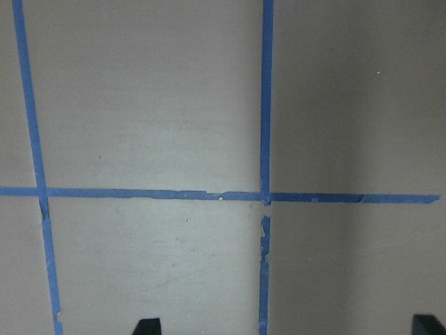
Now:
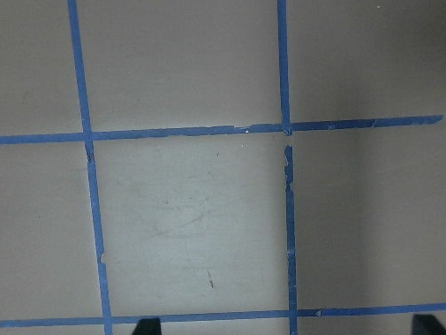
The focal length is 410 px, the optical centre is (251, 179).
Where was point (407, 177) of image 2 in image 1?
[394, 256]
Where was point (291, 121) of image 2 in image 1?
[271, 191]
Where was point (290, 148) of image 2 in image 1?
[267, 218]
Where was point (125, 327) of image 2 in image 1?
out of view
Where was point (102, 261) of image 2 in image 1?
[58, 319]
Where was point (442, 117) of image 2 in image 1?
[438, 197]
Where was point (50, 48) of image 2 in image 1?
out of view
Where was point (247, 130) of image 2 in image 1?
[221, 197]
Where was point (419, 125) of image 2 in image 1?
[412, 204]
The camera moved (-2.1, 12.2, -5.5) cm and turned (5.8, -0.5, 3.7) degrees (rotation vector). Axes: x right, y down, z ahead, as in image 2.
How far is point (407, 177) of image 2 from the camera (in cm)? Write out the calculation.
Match in image 1: (394, 256)
Lens distortion: small
With the camera's turn undone = (394, 256) rotated by (-5.8, 0.5, -3.7) degrees = (408, 290)
Parallax in y = 290 - 177 = 113 px
Pixels from centre = 290 - 179 = 111 px
Depth = (focal length * move down - pixels from centre * move ahead) / parallax = (410 * 12.2 - 111 * (-5.5)) / 113 = (5002 - (-610.5)) / 113 = 5612.5 / 113 = 49.7 cm
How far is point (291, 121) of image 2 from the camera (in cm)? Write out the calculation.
Match in image 1: (271, 191)
Lens distortion: small
With the camera's turn undone = (271, 191) rotated by (-5.8, 0.5, -3.7) degrees = (277, 231)
Parallax in y = 231 - 121 = 110 px
Pixels from centre = 231 - 179 = 52 px
Depth = (focal length * move down - pixels from centre * move ahead) / parallax = (410 * 12.2 - 52 * (-5.5)) / 110 = (5002 - (-286)) / 110 = 5288 / 110 = 48.1 cm
